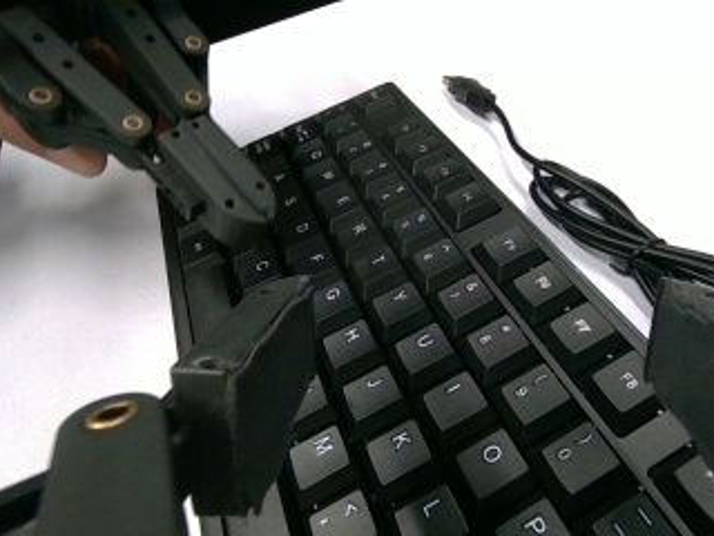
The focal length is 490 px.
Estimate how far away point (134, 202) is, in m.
0.251
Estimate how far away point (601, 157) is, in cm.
21.6
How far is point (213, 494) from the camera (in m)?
0.064
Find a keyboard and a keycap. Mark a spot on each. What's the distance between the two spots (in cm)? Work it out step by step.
Keyboard: pixel (483, 427), depth ≈ 12.6 cm
Keycap: pixel (322, 470), depth ≈ 12.5 cm
Gap across the image ≈ 4.3 cm
Depth gap = 12.6 - 12.5 = 0.1 cm
Distance = sqrt(gap across the image^2 + depth gap^2) = sqrt(4.3^2 + 0.1^2) = 4.3 cm
